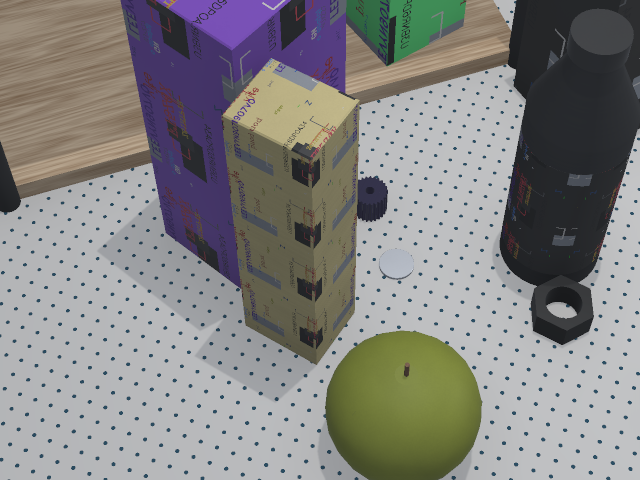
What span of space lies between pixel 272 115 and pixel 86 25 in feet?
1.039

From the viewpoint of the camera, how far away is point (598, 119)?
64.0cm

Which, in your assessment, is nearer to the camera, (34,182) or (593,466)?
(593,466)

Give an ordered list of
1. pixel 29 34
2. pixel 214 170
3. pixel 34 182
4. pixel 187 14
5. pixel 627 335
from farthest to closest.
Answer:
pixel 29 34
pixel 34 182
pixel 627 335
pixel 214 170
pixel 187 14

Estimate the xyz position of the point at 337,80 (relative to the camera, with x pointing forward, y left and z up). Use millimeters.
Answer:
(677, -9, 84)

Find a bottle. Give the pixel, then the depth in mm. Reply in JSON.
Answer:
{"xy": [572, 153], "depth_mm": 653}

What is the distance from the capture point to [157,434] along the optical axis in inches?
27.89

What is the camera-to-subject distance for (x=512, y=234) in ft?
2.430

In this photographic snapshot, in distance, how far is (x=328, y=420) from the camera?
66.4cm

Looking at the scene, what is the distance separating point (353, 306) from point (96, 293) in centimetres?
15.2

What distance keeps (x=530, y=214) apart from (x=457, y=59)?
168 mm

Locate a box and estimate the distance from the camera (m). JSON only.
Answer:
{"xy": [294, 206], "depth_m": 0.611}

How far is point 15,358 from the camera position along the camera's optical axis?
0.736 meters

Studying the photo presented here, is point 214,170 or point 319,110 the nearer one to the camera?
point 319,110

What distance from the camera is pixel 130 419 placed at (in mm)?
714

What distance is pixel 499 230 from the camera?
78.1 cm

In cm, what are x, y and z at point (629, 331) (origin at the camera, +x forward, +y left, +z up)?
(74.1, -17.7, -5.2)

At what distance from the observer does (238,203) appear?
64.1 cm

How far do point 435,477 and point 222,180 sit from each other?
18.8cm
